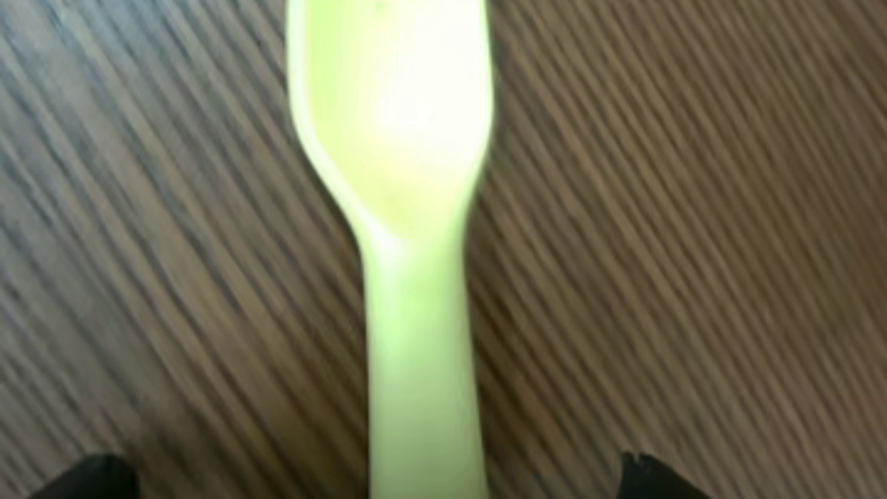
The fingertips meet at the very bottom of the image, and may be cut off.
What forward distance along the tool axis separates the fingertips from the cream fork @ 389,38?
approx. 31 millimeters
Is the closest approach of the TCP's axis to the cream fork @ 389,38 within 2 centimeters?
no
